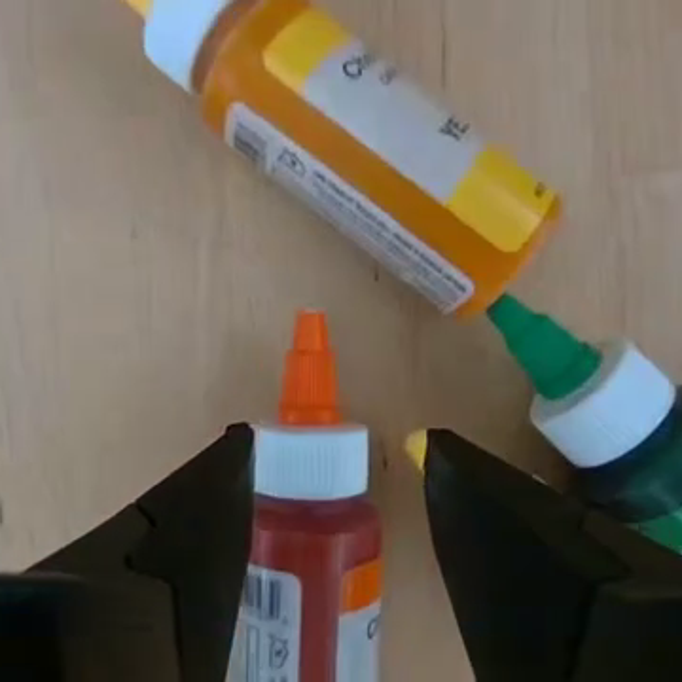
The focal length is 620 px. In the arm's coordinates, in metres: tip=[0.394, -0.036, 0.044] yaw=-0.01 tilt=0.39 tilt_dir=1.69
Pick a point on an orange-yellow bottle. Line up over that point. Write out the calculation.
Orange-yellow bottle: at (374, 152)
Where the gripper would land: (334, 442)
Error right in the image ≈ 0.008 m
Error up in the image ≈ 0.058 m
Image right, in the arm's axes = (cos(yaw), sin(yaw)) = (cos(-0.01), sin(-0.01)) = (1.000, -0.010)
Image up, in the arm's axes = (-sin(yaw), cos(yaw)) = (0.010, 1.000)
Move = error right × image right + error up × image up = 0.008 × (1.000, -0.010) + 0.058 × (0.010, 1.000) = (0.009, 0.058) m
New position = tip + move = (0.394, -0.036) + (0.009, 0.058) = (0.403, 0.022) m
Distance to move = √(0.009² + 0.058²) = 0.059 m
Lined up before moving (within 0.02 m)? 0.059 ≥ 0.02, so no
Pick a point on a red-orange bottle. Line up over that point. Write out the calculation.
Red-orange bottle: at (311, 552)
Where the gripper would land: (334, 442)
Error right in the image ≈ -0.005 m
Error up in the image ≈ -0.021 m
Image right, in the arm's axes = (cos(yaw), sin(yaw)) = (cos(-0.01), sin(-0.01)) = (1.000, -0.010)
Image up, in the arm's axes = (-sin(yaw), cos(yaw)) = (0.010, 1.000)
Move = error right × image right + error up × image up = -0.005 × (1.000, -0.010) + (-0.021) × (0.010, 1.000) = (-0.005, -0.021) m
New position = tip + move = (0.394, -0.036) + (-0.005, -0.021) = (0.389, -0.057) m
Distance to move = √((-0.005)² + (-0.021)²) = 0.022 m
Lined up before moving (within 0.02 m)? 0.022 ≥ 0.02, so no
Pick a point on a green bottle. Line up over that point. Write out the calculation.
Green bottle: at (673, 465)
Where the gripper would land: (334, 442)
Error right in the image ≈ 0.069 m
Error up in the image ≈ -0.004 m
Image right, in the arm's axes = (cos(yaw), sin(yaw)) = (cos(-0.01), sin(-0.01)) = (1.000, -0.010)
Image up, in the arm's axes = (-sin(yaw), cos(yaw)) = (0.010, 1.000)
Move = error right × image right + error up × image up = 0.069 × (1.000, -0.010) + (-0.004) × (0.010, 1.000) = (0.069, -0.005) m
New position = tip + move = (0.394, -0.036) + (0.069, -0.005) = (0.463, -0.041) m
Distance to move = √(0.069² + (-0.005)²) = 0.069 m
Lined up before moving (within 0.02 m)? 0.069 ≥ 0.02, so no
